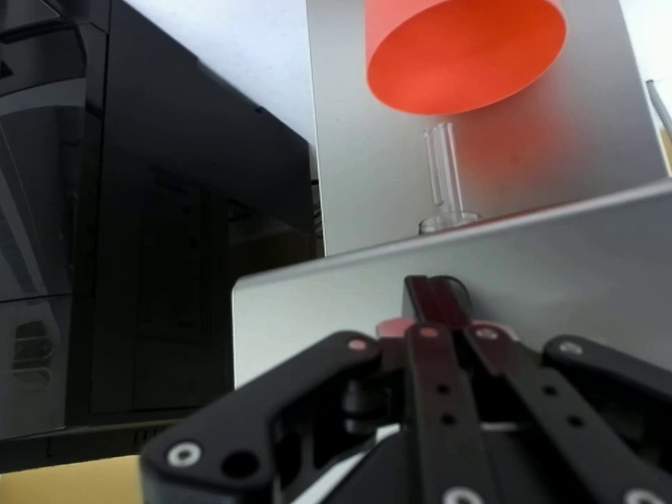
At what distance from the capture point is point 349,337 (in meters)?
0.121

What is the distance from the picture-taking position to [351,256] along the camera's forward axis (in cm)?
20.0

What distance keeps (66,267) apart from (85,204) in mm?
43

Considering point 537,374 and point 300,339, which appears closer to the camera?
point 537,374

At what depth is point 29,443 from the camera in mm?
321

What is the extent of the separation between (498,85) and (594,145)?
55 mm

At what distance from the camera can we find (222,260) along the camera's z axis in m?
0.443

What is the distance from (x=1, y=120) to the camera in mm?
356

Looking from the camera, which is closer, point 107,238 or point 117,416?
point 117,416

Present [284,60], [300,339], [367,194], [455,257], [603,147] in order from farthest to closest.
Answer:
[284,60] > [367,194] > [603,147] > [300,339] > [455,257]

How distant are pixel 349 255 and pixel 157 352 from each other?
0.699 ft

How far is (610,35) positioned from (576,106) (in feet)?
0.128

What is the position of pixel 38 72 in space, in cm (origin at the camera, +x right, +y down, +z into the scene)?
(-21.0, -12.7, 36.4)

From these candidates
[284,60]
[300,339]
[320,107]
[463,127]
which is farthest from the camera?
[284,60]

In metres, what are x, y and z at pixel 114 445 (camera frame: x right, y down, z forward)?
(-0.163, 0.143, 0.378)

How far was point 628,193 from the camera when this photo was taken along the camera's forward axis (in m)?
0.158

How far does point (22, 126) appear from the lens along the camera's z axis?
1.151ft

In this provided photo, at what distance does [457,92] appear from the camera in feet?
0.852

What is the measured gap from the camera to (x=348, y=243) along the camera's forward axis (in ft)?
1.003

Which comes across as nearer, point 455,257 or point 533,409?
point 533,409

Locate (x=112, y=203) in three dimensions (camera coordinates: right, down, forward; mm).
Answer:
(-150, -33, 346)

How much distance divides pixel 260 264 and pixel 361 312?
31.8 centimetres

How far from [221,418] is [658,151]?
0.767ft
